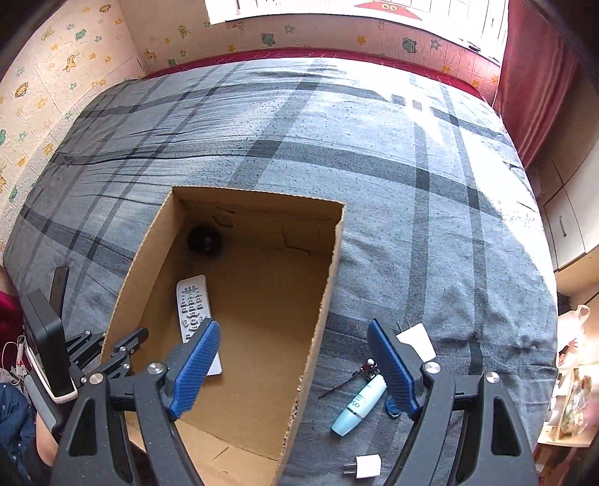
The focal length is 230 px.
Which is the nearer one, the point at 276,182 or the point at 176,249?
the point at 176,249

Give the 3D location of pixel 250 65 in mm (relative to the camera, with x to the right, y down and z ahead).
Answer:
(-164, -712, 610)

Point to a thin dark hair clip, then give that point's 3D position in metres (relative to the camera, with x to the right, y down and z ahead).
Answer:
(344, 385), at (0.060, 0.153, 0.247)

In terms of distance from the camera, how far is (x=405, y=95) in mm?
475

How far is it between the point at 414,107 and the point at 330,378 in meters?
0.648

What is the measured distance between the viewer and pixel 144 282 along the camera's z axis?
232 mm

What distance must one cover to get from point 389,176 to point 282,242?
23.0 cm

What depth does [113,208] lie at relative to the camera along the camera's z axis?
1.347ft

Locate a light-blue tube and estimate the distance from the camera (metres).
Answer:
(359, 406), 0.219 metres

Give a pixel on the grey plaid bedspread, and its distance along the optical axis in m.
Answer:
[412,187], 0.356 m

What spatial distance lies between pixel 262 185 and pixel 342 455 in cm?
42.5

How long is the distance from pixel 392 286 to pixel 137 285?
1.056 ft

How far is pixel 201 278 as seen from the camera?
0.974 feet

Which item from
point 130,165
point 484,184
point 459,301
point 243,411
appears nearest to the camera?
point 243,411

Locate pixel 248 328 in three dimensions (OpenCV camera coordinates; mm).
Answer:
(-60, 88, 285)

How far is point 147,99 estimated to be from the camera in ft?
2.101

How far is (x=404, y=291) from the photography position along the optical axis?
0.940 ft

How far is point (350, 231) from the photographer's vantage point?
13.01 inches

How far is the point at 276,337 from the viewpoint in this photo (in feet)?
0.912

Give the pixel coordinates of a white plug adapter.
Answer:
[416,340]

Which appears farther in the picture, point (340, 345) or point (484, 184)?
point (484, 184)
